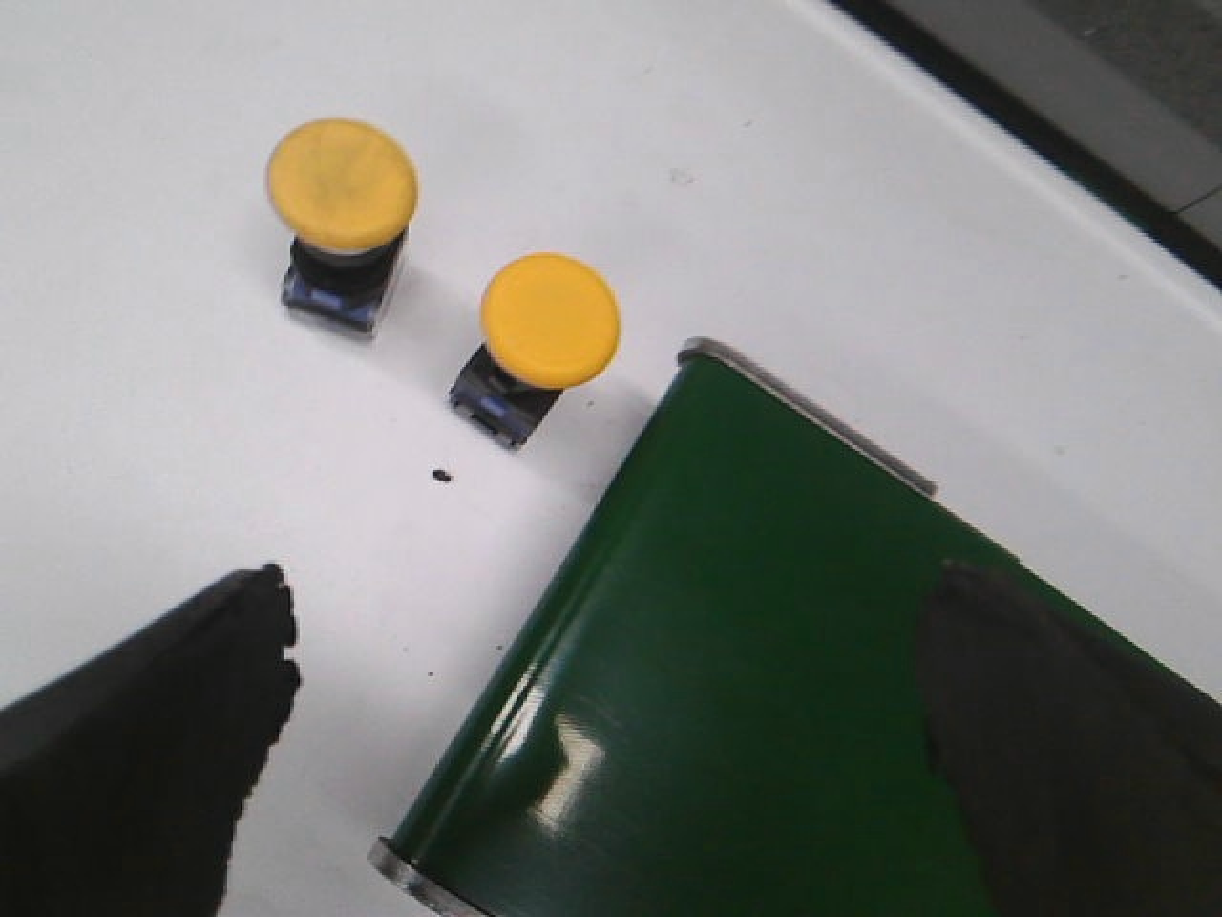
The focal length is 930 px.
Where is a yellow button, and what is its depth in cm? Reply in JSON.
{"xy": [340, 180], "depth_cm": 24.5}
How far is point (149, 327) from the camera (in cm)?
29.5
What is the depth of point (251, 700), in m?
0.09
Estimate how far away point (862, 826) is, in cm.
24.2
